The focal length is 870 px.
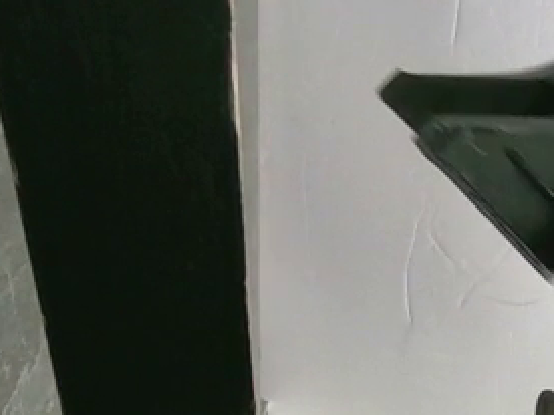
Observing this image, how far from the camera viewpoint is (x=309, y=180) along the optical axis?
30.84 inches

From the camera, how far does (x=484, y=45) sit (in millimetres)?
746

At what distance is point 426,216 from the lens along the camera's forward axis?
782 millimetres

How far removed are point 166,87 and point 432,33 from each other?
2.312 ft

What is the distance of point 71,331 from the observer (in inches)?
3.20

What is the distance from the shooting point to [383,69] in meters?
0.757

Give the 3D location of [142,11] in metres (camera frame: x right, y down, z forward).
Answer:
(-0.010, -0.015, 0.069)

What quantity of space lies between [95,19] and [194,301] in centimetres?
2.6

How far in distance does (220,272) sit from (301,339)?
75.0 centimetres

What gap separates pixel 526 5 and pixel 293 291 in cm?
32.3

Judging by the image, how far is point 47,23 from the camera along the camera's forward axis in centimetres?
6.9

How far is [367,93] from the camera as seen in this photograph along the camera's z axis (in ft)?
2.501

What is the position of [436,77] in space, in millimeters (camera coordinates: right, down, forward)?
(74, -59, 407)

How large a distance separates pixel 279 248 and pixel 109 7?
733 millimetres

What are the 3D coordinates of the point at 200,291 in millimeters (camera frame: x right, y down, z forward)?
(-7, 8, 80)

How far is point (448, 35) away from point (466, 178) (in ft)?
1.439

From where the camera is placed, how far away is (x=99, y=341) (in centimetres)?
8.2

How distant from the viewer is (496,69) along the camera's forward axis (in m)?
0.749
